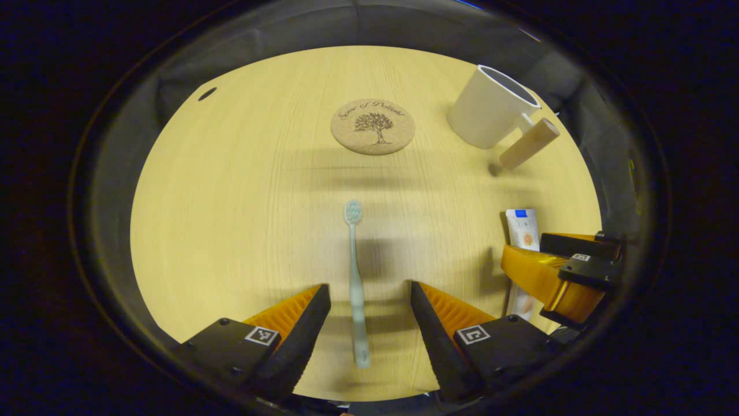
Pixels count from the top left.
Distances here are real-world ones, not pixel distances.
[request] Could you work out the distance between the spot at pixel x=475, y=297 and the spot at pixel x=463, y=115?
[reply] ~242 mm
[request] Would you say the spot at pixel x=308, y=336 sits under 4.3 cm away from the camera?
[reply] nope
